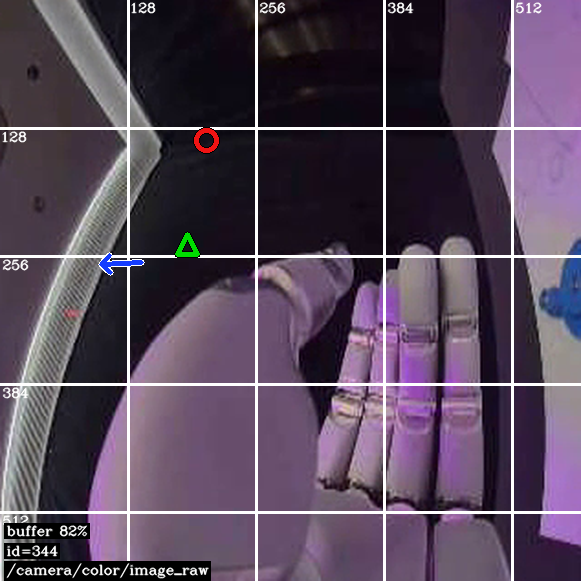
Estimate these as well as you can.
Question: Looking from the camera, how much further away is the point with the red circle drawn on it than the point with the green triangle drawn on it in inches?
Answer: Close to 11.5 inches.

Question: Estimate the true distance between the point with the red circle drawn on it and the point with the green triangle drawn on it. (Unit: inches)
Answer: They're about 22.3 inches apart.

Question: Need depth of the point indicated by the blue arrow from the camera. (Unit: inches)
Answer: I'd estimate 44.7 inches.

